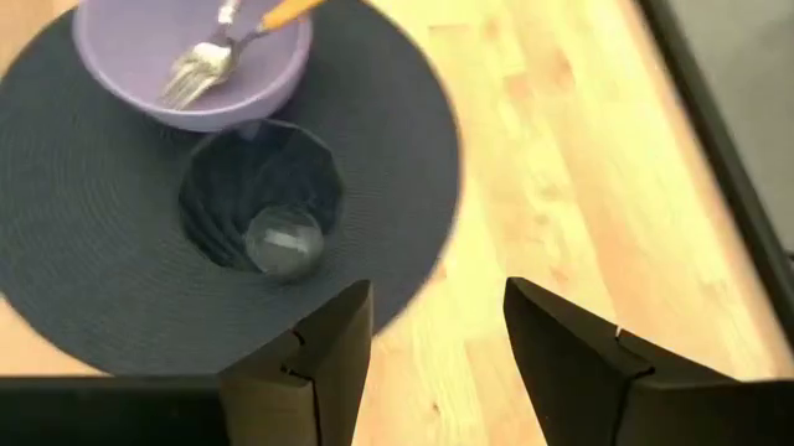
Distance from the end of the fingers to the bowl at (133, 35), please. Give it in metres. 0.32
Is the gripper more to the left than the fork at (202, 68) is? no
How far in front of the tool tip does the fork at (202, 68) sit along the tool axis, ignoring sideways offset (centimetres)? 25
